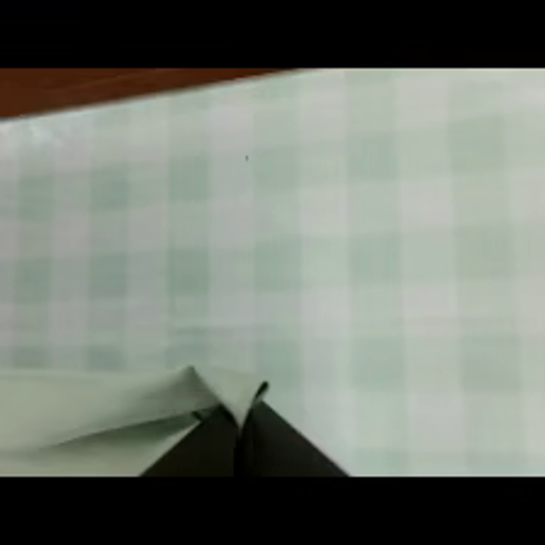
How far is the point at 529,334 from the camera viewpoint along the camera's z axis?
404 millimetres

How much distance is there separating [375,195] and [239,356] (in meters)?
0.17

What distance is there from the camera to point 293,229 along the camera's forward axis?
46.6 centimetres

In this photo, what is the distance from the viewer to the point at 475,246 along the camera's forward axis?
424mm

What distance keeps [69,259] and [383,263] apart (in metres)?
0.28

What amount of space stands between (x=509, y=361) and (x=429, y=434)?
78mm

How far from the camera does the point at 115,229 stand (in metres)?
0.51

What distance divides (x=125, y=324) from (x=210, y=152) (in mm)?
172

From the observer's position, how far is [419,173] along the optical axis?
44.4 cm

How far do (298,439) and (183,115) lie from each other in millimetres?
419

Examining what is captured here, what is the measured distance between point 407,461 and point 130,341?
0.813 feet

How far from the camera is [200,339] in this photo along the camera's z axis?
18.63 inches

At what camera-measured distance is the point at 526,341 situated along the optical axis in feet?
1.32

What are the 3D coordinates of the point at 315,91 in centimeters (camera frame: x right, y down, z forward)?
(6.7, -18.2, 47.7)

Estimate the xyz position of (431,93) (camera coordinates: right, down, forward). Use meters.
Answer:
(0.157, -0.169, 0.449)

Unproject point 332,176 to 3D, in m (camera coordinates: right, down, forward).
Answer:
(0.080, -0.106, 0.464)

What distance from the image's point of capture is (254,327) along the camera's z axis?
1.515 feet

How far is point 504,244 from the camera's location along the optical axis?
41.8 centimetres
